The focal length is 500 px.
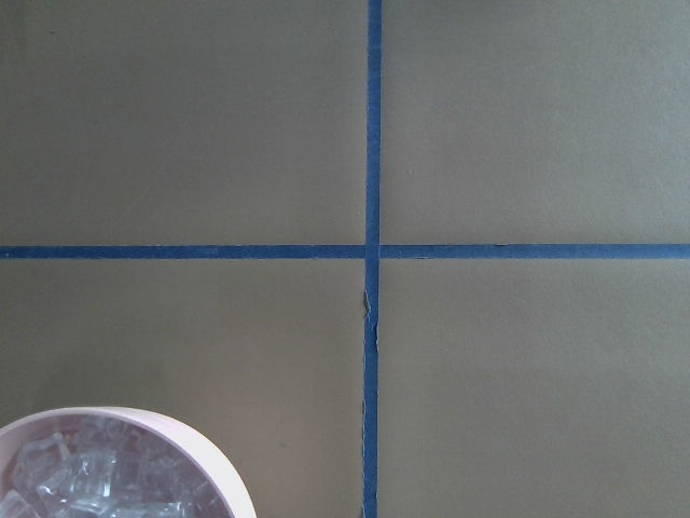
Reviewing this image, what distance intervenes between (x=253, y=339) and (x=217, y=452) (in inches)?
3.42

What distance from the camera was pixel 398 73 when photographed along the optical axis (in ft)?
1.214

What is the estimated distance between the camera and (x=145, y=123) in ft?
1.279

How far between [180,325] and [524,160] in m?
0.280

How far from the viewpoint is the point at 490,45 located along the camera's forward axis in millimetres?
364

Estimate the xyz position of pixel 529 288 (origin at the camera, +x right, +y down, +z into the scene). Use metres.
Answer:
(0.129, 0.022, 0.350)

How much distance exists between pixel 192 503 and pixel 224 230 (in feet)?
0.611

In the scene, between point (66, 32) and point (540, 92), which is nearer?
point (540, 92)

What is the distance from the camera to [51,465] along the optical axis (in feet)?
1.028

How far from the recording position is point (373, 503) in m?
0.351

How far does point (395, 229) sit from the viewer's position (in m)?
0.362

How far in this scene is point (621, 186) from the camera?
1.139ft

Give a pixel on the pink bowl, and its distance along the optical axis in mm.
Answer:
[109, 463], 309 mm

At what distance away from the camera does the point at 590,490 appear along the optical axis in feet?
1.108

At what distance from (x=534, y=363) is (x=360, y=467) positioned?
0.467ft

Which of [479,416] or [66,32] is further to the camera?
[66,32]

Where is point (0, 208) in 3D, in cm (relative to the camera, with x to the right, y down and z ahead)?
(-27.7, -3.9, 39.9)
